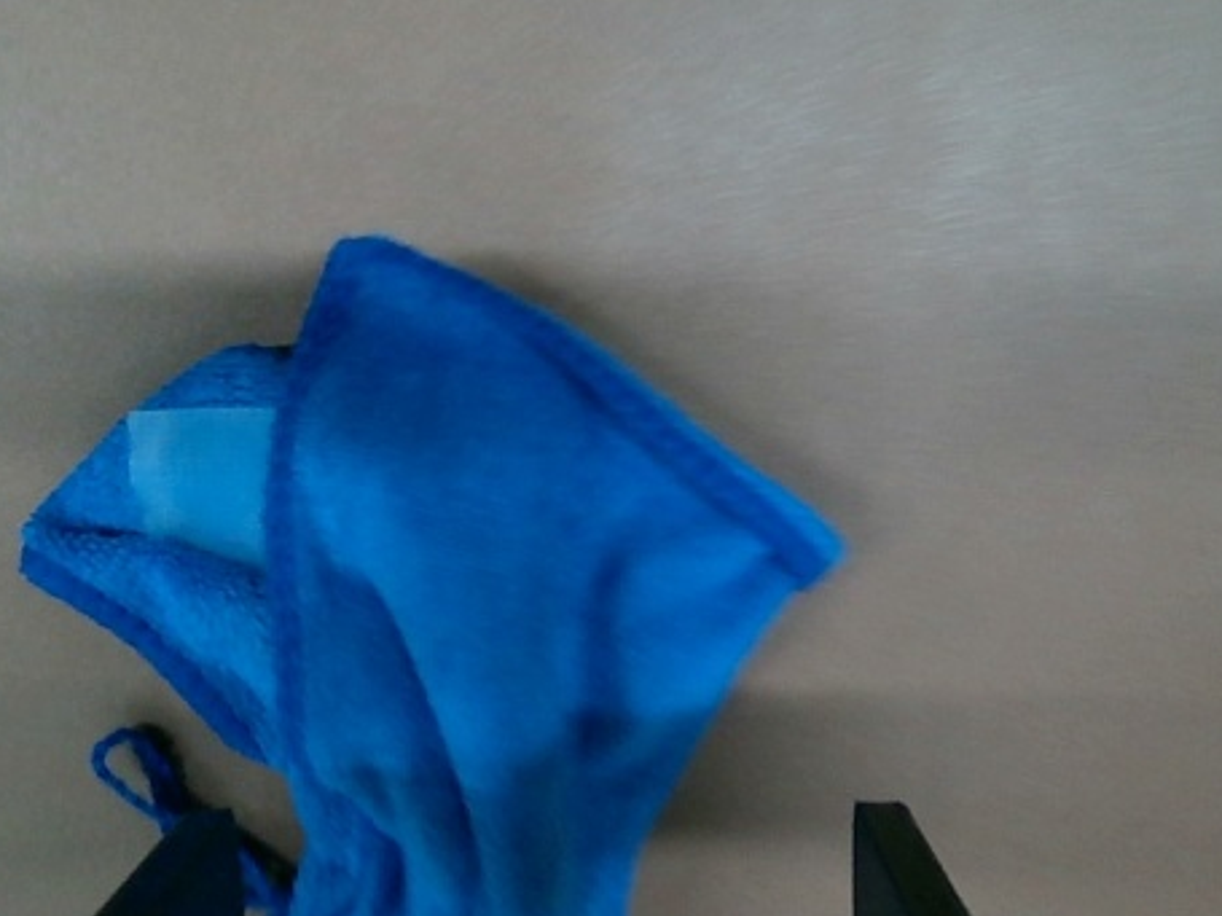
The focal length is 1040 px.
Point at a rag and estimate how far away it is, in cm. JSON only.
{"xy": [476, 605], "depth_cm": 15.6}
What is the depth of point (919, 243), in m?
0.174
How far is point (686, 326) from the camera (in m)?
0.177
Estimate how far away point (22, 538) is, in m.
0.175
